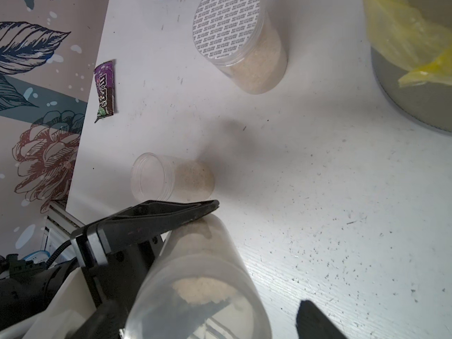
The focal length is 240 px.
Estimate the straight-line distance from the gripper tips to the crinkled yellow bag near 438,55. Measure in cm. Just the number. 16.9
How far the fingers are from the wider jar near 236,36? Measure in cm. Just the number. 24.6
tool tip to the lid near 229,8, distance please
Measure in cm. Just the number. 27.3
